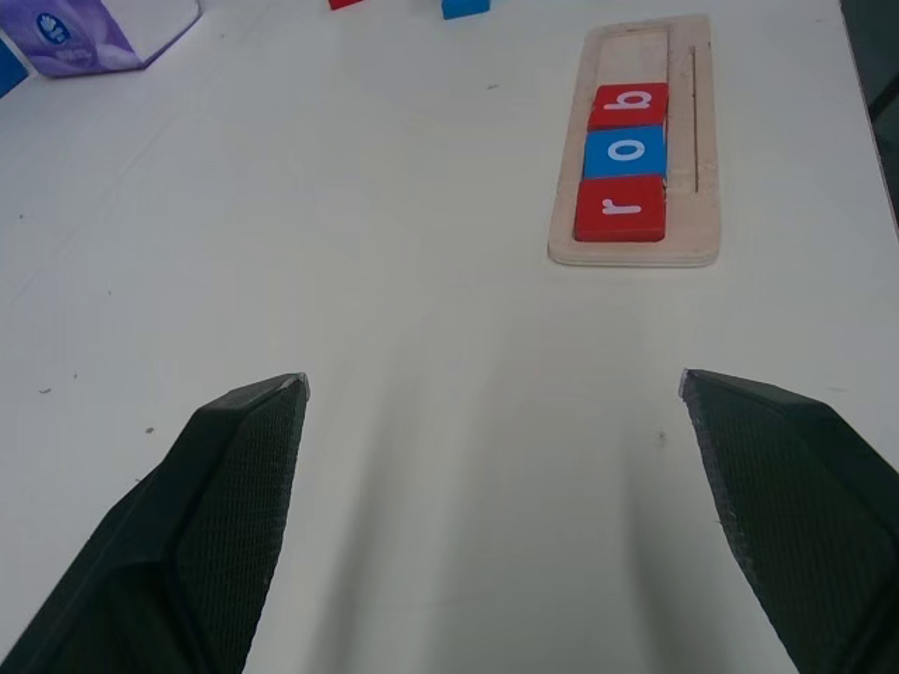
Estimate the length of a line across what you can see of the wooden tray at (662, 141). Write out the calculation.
True size ≈ 5.7 cm
Edge pixels: (566, 141), (715, 141)
Apparent size = 715 - 566 = 149 px
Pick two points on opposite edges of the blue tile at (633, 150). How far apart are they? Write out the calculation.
True size ≈ 2.9 cm
Edge pixels: (585, 152), (665, 150)
Apparent size = √((665 - 585)² + (152 - 150)²) = 80 px
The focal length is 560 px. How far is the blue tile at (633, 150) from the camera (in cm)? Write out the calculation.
Distance from the camera = focal length × true size / apparent size = 560 × 2.9 / 80 = 20.3 cm
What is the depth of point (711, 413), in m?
0.10
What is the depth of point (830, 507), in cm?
6.5
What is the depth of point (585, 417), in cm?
15.9
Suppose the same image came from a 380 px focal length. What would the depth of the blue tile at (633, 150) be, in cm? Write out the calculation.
Distance from the camera = focal length × true size / apparent size = 380 × 2.9 / 80 = 13.8 cm
